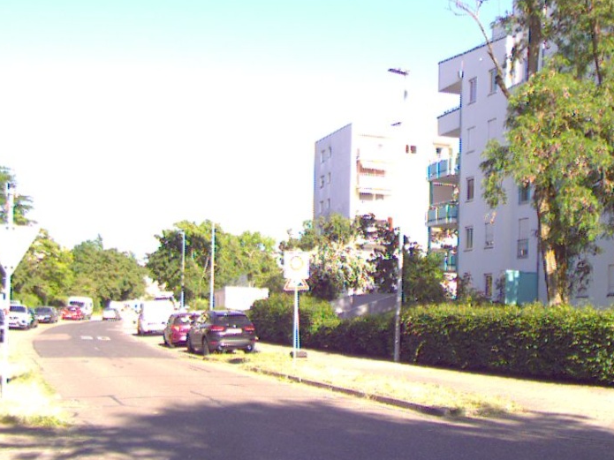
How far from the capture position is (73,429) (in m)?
11.2

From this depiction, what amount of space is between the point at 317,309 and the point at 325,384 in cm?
1566

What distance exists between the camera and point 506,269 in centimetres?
4399

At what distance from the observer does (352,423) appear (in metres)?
11.7

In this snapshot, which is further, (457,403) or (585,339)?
(585,339)

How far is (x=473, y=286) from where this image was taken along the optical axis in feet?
153

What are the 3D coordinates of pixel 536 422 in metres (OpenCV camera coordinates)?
(3.45, 2.78, 12.73)

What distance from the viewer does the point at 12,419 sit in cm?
1171

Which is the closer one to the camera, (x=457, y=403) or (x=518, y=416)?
(x=518, y=416)

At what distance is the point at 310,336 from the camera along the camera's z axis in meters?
34.7

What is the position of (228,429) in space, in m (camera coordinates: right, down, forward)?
(-1.01, 2.48, 11.06)

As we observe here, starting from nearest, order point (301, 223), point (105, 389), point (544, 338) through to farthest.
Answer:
point (105, 389) → point (544, 338) → point (301, 223)

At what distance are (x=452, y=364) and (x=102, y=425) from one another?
12.9 m

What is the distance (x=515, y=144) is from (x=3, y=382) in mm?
12873

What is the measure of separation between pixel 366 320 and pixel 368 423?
1715cm

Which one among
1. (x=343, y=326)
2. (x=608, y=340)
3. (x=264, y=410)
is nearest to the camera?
(x=264, y=410)

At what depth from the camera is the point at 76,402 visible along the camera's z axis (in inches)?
570

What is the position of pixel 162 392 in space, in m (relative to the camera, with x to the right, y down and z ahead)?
(-2.63, 2.86, 15.77)

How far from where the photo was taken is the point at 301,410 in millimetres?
13283

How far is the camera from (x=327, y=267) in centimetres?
5199

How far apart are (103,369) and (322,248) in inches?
1319

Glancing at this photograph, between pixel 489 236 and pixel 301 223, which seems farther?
pixel 301 223

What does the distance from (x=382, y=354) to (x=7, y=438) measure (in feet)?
57.3
